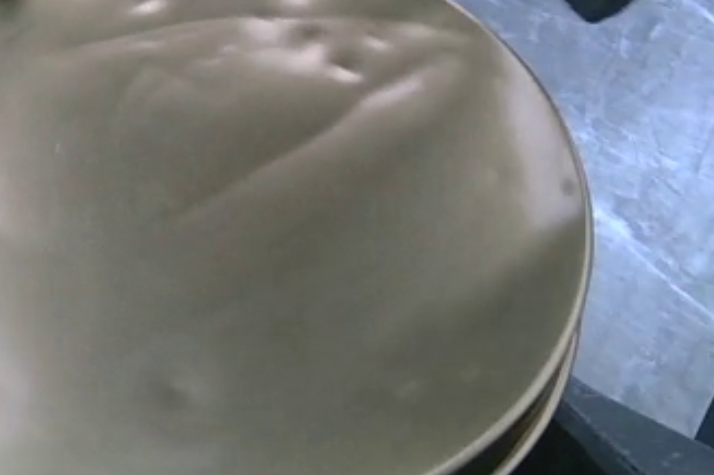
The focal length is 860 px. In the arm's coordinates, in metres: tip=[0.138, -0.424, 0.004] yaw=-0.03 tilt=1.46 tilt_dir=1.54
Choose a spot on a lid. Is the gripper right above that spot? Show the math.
Lid: at (216, 236)
Where the gripper would land: (235, 337)
Offset right in the image ~ 0.000 m
Offset up in the image ~ -0.019 m, ignoring height (the point only appears above the landing spot because of the viewpoint)
Image right, in the arm's axes = (cos(yaw), sin(yaw)) = (cos(-0.03), sin(-0.03)) = (1.000, -0.030)
Image up, in the arm's axes = (-sin(yaw), cos(yaw)) = (0.030, 1.000)
Move = offset right * image right + offset up * image up = 0.000 * (1.000, -0.030) + (-0.019) * (0.030, 1.000) = (-0.001, -0.019) m
Goal = tip + move = (0.138, -0.424) + (-0.001, -0.019) = (0.137, -0.443) m
Length of the move = sqrt((-0.001)**2 + (-0.019)**2) = 0.019 m
Lined up (within 0.02 m)? 0.019 < 0.02, so yes
